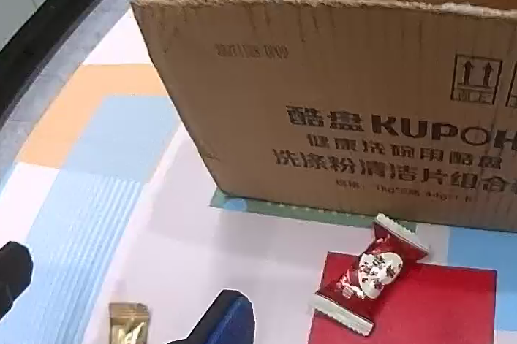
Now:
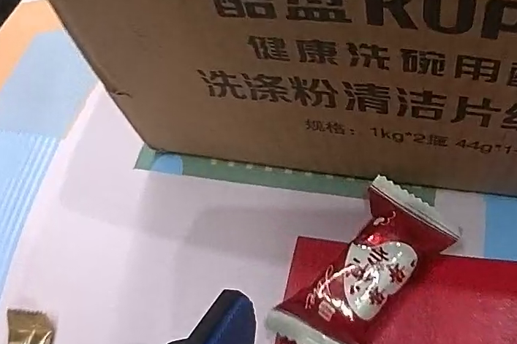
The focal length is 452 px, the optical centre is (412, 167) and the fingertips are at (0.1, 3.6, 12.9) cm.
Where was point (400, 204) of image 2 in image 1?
[393, 231]
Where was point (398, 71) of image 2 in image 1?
[389, 155]
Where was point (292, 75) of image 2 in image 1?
[330, 155]
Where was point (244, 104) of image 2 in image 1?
[299, 169]
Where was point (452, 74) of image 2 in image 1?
[418, 157]
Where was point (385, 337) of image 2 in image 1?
[383, 311]
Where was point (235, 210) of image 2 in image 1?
[284, 235]
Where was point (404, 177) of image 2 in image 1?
[396, 215]
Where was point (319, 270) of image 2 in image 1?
[342, 270]
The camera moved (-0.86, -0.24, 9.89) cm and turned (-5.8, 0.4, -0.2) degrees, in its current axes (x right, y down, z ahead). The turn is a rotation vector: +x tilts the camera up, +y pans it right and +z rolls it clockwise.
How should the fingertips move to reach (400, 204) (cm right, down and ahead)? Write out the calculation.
In image 1: (393, 231)
Lens distortion: small
With the camera's turn undone = (393, 231) rotated by (5.8, -0.4, 0.2) degrees = (390, 185)
Shift in y = 185 - 204 = -19 px
Pixels from centre = 185 - 167 = 18 px
Depth = (focal length · move down - pixels from centre · move ahead) / shift = (452 · (-0.24) - 18 · 9.89) / (-19) = (-108.48 - 178.02) / (-19) = -286.5 / (-19) = 15.1 cm
Right of the camera = (x - centre x) · depth / focal length = (400 - 412) · 15.1 / 452 = -0.4 cm
Down from the camera = (y - centre y) · depth / focal length = (204 - 167) · 15.1 / 452 = 1.2 cm
From the fingertips = (right, down, depth) - fingertips = (-0.4, 1.2, 15.1) - (0.1, 3.6, 12.9) = (-0.5, -2.4, 2.2) cm
Between the fingers? no
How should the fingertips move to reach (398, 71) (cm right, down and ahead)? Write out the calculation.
In image 1: (389, 155)
Lens distortion: small
With the camera's turn undone = (389, 155) rotated by (5.8, -0.4, 0.2) degrees = (386, 109)
Shift in y = 109 - 71 = 38 px
Pixels from centre = 109 - 167 = -58 px
Depth = (focal length · move down - pixels from centre · move ahead) / shift = (452 · (-0.24) - (-58) · 9.89) / 38 = (-108.48 - (-573.62)) / 38 = 465.14 / 38 = 12.2 cm
Right of the camera = (x - centre x) · depth / focal length = (398 - 412) · 12.2 / 452 = -0.4 cm
Down from the camera = (y - centre y) · depth / focal length = (71 - 167) · 12.2 / 452 = -2.6 cm
From the fingertips = (right, down, depth) - fingertips = (-0.4, -2.6, 12.2) - (0.1, 3.6, 12.9) = (-0.5, -6.2, -0.7) cm
Between the fingers? no
